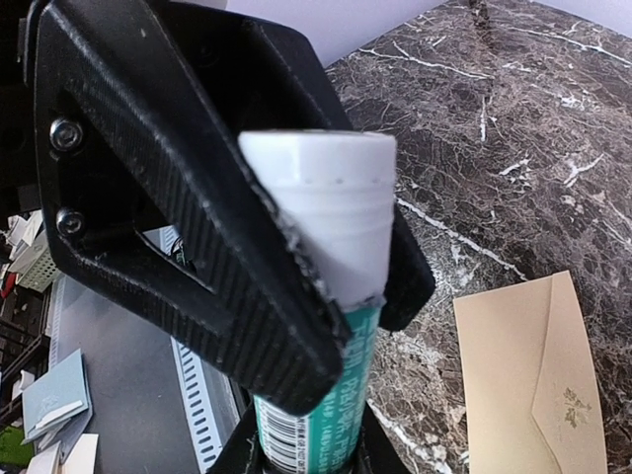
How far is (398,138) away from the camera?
405 millimetres

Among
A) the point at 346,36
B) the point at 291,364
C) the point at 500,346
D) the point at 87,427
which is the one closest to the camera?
the point at 291,364

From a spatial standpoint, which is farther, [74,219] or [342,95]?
[342,95]

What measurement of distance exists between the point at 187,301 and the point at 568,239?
0.320 metres

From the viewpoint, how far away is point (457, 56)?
44.4 centimetres

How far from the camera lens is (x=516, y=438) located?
186 millimetres

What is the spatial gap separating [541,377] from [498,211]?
0.529 feet

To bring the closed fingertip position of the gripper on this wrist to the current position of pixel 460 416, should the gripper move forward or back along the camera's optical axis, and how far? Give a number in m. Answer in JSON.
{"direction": "forward", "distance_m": 0.125}

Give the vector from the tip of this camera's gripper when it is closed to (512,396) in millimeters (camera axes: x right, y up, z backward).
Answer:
(155, -69, -112)

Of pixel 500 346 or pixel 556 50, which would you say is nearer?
pixel 500 346

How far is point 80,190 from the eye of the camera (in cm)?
6.1

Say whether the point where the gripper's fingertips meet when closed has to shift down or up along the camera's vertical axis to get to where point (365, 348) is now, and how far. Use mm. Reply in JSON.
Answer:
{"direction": "up", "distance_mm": 34}

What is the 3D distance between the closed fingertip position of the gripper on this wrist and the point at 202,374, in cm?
29.4

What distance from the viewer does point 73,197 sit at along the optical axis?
0.198 ft

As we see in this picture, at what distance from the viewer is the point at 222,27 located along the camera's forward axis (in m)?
0.072

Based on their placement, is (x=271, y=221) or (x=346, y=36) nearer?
(x=271, y=221)

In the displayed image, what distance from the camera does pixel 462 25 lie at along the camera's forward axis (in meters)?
0.487

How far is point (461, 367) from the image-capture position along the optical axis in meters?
0.238

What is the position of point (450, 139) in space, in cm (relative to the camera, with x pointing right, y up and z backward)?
(17.1, 11.6, -36.6)

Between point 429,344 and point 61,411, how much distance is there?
55.1cm

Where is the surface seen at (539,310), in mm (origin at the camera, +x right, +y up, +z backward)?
(190, -59, -227)

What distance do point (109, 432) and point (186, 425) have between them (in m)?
0.156

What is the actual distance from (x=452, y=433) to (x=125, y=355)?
425mm

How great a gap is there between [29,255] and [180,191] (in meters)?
0.842

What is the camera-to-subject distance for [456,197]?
32.4 cm

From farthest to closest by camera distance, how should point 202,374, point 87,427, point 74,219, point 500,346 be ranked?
1. point 87,427
2. point 202,374
3. point 500,346
4. point 74,219

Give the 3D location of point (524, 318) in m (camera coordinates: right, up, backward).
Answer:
(0.177, -0.066, -0.231)
